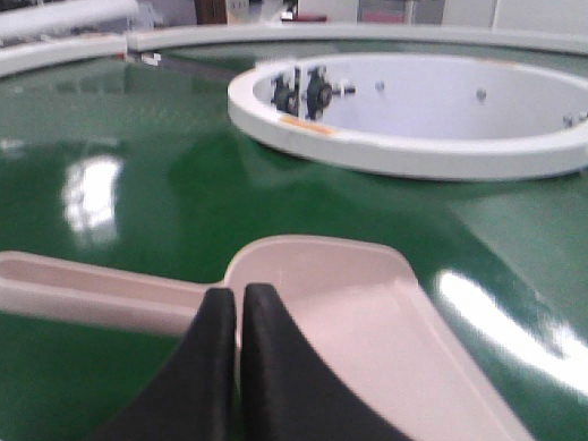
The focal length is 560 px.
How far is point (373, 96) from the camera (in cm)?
116.8
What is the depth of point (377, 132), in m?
1.182
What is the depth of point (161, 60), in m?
1.311
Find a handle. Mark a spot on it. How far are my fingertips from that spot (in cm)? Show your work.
Where the fingertips would meet: pixel (238, 324), depth ≈ 12.0 cm
Handle: pixel (24, 283), depth ≈ 27.2 cm
Ahead = object depth − fingertip depth = 27.2 − 12.0 = 15.2 cm
Right of the fingertips ≈ -10.3 cm
Down from the fingertips ≈ 1.8 cm
Total distance = √(ahead² + right² + down²) = √(15.2² + (-10.3)² + 1.8²) = 18.4 cm
